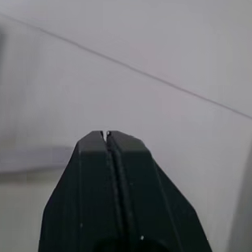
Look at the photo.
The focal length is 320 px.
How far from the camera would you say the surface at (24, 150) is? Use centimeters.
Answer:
16.5 cm
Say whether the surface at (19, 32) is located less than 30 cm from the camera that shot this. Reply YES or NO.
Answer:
YES
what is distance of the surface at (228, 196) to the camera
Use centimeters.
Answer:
18.0 cm
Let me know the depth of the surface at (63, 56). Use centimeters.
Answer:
23.5 cm
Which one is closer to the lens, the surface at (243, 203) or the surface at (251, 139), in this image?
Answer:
the surface at (243, 203)
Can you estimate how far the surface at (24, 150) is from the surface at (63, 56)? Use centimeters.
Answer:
9.6 cm
